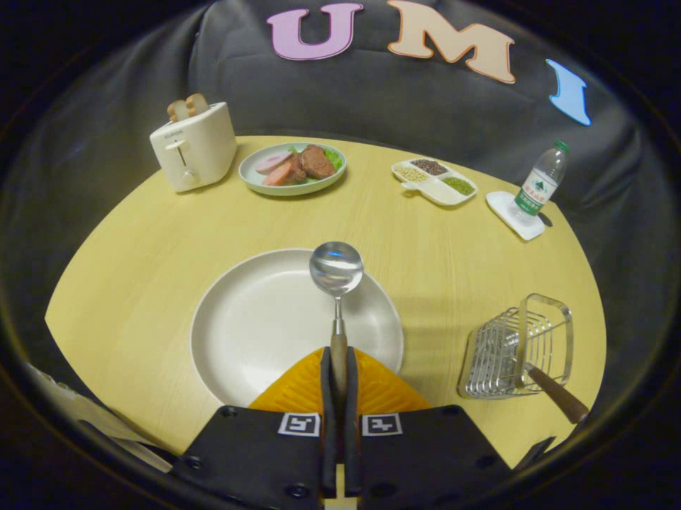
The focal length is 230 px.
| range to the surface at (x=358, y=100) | 50.6 centimetres |
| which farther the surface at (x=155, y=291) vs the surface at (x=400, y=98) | the surface at (x=400, y=98) |
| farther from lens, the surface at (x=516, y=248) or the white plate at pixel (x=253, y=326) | the surface at (x=516, y=248) |
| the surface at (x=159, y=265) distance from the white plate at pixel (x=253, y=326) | 21.5 centimetres |
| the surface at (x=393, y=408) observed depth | 7.2 centimetres |
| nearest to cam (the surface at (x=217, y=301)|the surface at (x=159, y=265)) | the surface at (x=217, y=301) |
